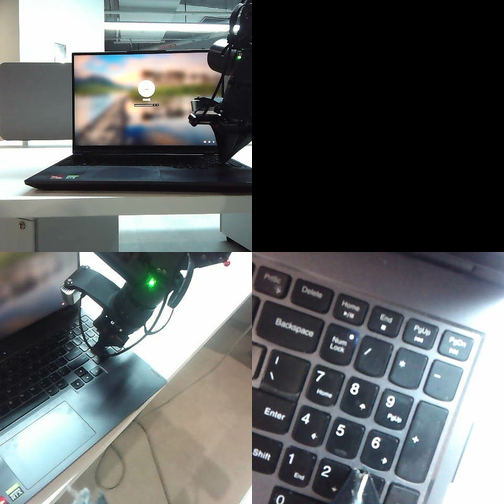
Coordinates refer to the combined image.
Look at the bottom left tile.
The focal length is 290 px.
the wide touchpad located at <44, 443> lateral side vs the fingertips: Left
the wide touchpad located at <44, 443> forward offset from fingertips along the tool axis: 10.1 in
